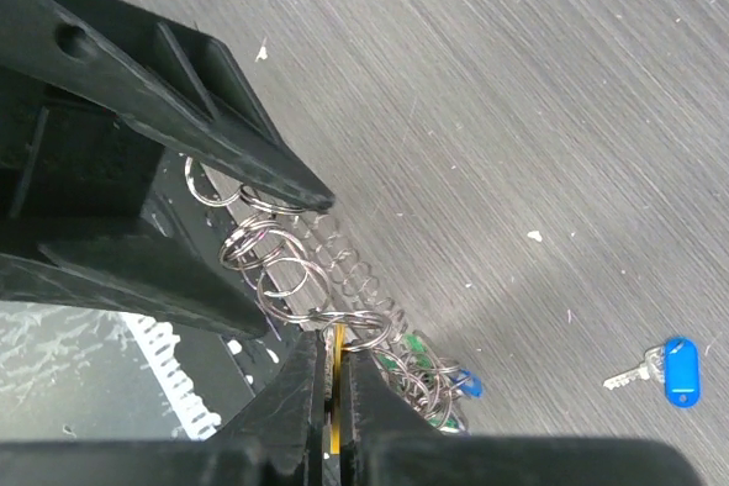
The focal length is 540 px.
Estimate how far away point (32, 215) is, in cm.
17.7
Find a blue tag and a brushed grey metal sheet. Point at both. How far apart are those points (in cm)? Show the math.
Blue tag: pixel (681, 352), depth ≈ 37.2 cm
Brushed grey metal sheet: pixel (630, 115), depth ≈ 40.0 cm
Difference in the image plane ≈ 17.6 cm
Depth difference = 40.0 - 37.2 = 2.8 cm
Total distance = sqrt(difference in the image plane^2 + depth difference^2) = sqrt(17.6^2 + 2.8^2) = 17.8 cm
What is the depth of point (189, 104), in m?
0.16
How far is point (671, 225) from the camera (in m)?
0.39
